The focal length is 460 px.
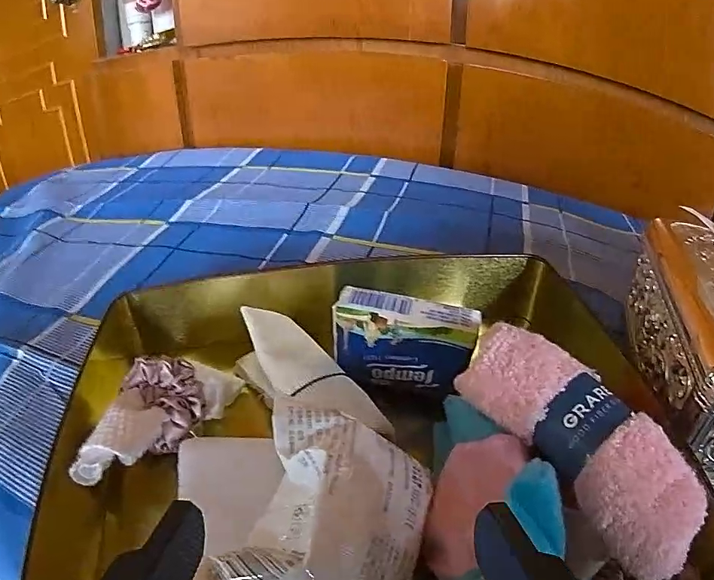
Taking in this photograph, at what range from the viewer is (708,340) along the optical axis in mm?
168

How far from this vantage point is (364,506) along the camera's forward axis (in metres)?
0.14

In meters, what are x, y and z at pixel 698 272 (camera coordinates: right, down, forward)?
(0.185, -0.020, 0.204)

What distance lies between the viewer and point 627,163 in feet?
1.62

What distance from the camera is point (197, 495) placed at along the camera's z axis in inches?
6.58

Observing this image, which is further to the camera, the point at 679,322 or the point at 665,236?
the point at 665,236

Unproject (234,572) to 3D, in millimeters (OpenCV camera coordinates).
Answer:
(-39, 88, 123)

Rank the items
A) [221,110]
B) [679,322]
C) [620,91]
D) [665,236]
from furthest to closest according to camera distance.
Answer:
[221,110]
[620,91]
[665,236]
[679,322]

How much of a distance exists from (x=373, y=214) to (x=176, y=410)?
0.28 m

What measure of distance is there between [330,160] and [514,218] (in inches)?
9.50

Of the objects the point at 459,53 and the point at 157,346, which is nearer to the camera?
the point at 157,346

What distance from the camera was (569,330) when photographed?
258 mm

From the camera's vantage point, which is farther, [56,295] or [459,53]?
[459,53]

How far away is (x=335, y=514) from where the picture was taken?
141 mm

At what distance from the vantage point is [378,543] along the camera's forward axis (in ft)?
0.45

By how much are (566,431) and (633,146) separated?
48.4cm

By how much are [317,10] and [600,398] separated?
546mm

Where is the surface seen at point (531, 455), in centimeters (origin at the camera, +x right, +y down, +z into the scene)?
(6.7, 6.0, 16.0)

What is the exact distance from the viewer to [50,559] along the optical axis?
0.13 metres

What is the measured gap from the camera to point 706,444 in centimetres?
16.3

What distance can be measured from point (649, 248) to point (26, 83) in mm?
1547

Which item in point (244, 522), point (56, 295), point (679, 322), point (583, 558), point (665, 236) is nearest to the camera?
point (583, 558)

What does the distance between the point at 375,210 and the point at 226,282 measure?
211mm
